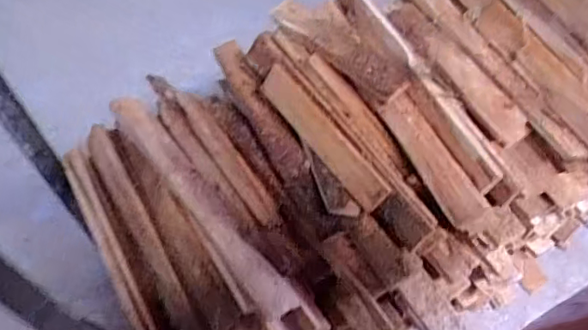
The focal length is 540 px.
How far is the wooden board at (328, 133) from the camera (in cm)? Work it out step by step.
Edge pixels: (268, 74), (382, 203)
True size ≈ 29.2 cm
Apparent size = √((382 - 268)² + (203 - 74)²) = 172 px
Depth = focal length × true size / apparent size = 540 × 29.2 / 172 = 91.7 cm
